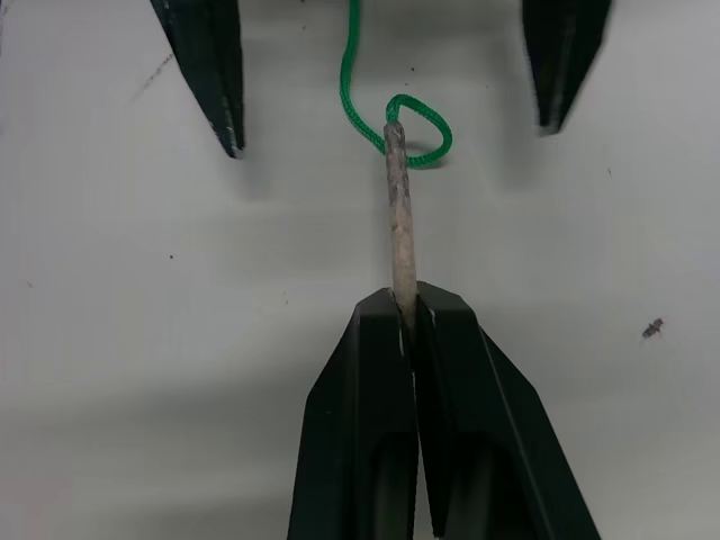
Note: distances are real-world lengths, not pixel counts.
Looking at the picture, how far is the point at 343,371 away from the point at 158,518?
0.061 meters

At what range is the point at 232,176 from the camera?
120mm

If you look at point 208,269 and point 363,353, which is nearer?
point 363,353

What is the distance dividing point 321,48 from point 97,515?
13.4 centimetres

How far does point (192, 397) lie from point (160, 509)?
24 millimetres

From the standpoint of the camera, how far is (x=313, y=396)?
6.8 centimetres

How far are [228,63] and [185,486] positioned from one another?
0.311 feet

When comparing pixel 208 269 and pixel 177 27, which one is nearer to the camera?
pixel 177 27

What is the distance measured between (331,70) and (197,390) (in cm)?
9.7

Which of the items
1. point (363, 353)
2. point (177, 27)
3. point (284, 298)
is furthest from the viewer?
point (284, 298)

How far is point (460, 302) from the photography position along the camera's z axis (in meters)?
0.080

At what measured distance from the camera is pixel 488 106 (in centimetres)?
12.9

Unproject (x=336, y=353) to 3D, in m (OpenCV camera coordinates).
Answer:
(-0.004, 0.015, 0.075)

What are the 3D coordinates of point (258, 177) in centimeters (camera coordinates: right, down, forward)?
(-2.8, -2.4, 12.0)

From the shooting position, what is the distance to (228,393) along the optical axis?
10.3 cm

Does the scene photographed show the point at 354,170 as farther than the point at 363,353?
Yes

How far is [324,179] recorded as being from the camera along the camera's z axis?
0.121 metres

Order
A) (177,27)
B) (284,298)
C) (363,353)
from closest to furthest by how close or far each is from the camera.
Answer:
(363,353), (177,27), (284,298)

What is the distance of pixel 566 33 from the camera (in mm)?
92

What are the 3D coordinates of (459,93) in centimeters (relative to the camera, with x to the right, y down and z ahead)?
(2.9, -5.1, 13.0)

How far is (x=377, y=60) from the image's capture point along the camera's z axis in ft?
0.433

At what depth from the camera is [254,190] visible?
4.68 inches

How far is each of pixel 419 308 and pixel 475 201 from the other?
49mm
